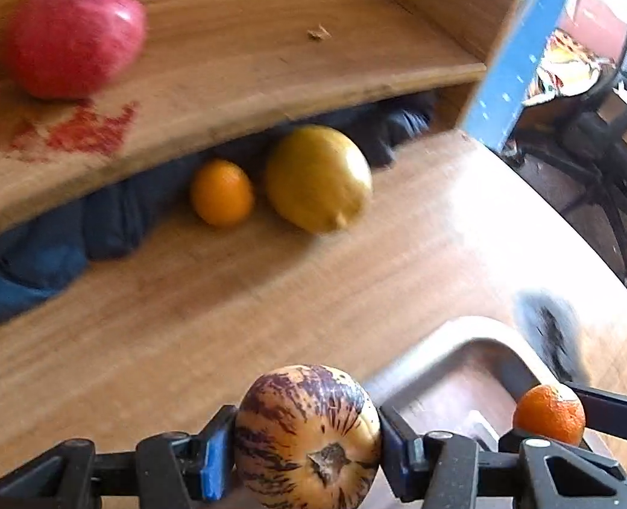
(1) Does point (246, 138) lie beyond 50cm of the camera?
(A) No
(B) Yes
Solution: (A)
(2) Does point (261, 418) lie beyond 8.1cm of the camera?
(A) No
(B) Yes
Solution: (B)
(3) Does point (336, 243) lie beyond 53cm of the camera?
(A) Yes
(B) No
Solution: (B)
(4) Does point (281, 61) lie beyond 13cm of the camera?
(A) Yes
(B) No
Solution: (A)
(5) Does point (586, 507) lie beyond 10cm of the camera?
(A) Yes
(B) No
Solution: (B)
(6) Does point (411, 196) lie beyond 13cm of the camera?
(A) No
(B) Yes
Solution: (B)
